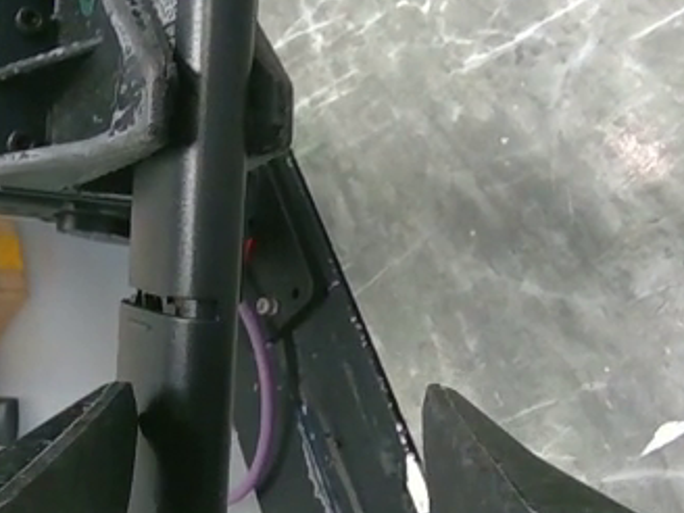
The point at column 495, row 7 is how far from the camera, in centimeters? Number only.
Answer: 39.6
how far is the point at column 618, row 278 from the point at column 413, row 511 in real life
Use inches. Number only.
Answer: 5.8
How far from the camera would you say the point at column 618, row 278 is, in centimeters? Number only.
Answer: 33.1
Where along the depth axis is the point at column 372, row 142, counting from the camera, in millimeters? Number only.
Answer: 446
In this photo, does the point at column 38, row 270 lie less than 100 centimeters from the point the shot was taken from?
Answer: yes
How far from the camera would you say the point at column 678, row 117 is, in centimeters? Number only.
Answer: 32.2
